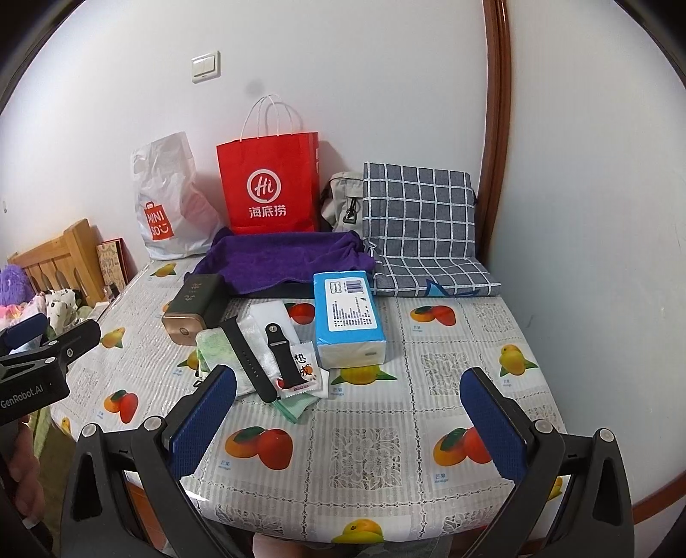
**How far are the red paper bag at (x=269, y=185) and the purple towel at (x=284, y=261) from each other? Round it. Tell me briefly.**
~19 centimetres

**How far are the brown tin box at (x=195, y=308) and the black watch strap at (x=284, y=360) from each other? Round it. Tell me briefly.**
~18 centimetres

**How far are the fruit-patterned table at (x=428, y=372) and pixel (x=151, y=337) from each other? Round it. Tell me briefly.**
~48 centimetres

**How far are the blue tissue pack at (x=344, y=317) and the grey checked cushion at (x=421, y=219) from each other? Round it. Tell me briefly.**
~33 centimetres

